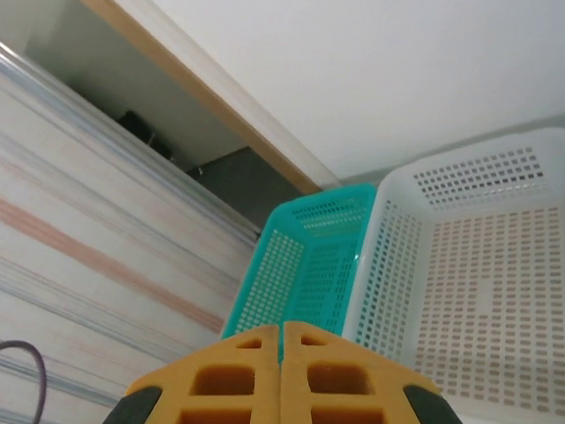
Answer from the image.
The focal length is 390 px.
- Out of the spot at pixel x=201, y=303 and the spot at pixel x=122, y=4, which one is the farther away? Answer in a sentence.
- Of the pair the spot at pixel x=201, y=303 and the spot at pixel x=122, y=4, the one farther out is the spot at pixel x=201, y=303.
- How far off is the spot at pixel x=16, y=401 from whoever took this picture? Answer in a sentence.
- The depth of the spot at pixel x=16, y=401 is 681 mm.
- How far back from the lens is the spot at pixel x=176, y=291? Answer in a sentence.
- The spot at pixel x=176, y=291 is at a depth of 902 mm.
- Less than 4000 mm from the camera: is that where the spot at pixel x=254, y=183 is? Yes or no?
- Yes
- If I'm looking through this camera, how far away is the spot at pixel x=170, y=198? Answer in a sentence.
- The scene depth at the spot at pixel x=170, y=198 is 917 mm.
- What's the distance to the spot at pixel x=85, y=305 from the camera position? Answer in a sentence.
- The distance from the camera to the spot at pixel x=85, y=305 is 773 mm.
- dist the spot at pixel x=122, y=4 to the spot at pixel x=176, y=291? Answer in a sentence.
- A straight line from the spot at pixel x=122, y=4 to the spot at pixel x=176, y=291 would be 596 mm long.
